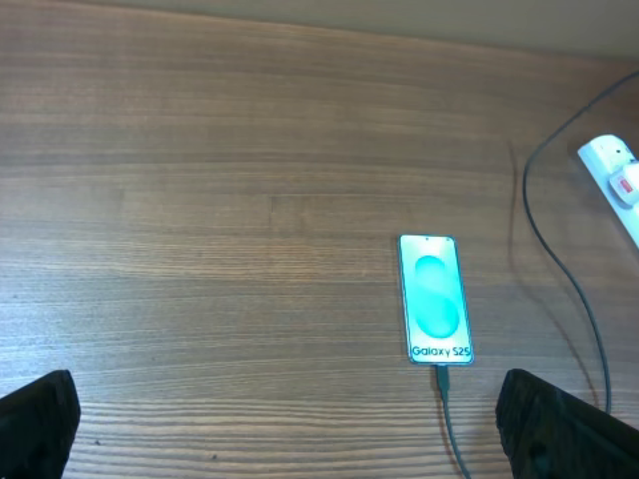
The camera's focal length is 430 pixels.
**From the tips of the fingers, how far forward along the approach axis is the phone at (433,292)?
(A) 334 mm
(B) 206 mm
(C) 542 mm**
A

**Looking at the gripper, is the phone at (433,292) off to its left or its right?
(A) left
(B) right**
B

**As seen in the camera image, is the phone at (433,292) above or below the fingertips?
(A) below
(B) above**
B

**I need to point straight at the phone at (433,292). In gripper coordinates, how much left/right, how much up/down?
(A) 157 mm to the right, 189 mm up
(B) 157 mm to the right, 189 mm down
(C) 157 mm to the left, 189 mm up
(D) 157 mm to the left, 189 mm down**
B

